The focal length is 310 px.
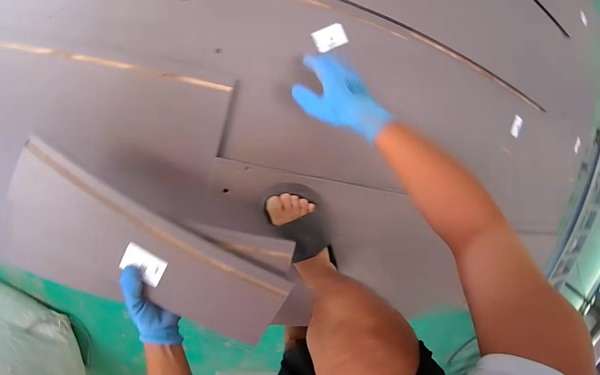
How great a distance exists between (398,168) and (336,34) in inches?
11.99

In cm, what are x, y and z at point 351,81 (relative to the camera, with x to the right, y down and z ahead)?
(8.1, -15.8, 43.9)

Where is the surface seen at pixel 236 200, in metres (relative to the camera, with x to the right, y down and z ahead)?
(-0.123, 0.026, 0.584)

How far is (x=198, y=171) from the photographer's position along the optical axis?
0.550 metres

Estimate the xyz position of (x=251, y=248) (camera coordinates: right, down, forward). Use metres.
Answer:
(-0.068, 0.089, 0.428)

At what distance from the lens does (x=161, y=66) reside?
472 mm

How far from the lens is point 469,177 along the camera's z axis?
349 millimetres

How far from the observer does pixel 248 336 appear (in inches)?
16.68

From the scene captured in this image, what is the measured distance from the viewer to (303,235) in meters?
0.575

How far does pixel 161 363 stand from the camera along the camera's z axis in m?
0.365

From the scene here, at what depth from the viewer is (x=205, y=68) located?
0.493 meters

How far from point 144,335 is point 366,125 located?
45.1 cm

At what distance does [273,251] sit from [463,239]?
257 millimetres

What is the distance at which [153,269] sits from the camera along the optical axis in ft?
1.249

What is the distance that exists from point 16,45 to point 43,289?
1206mm

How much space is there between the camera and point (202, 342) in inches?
49.87
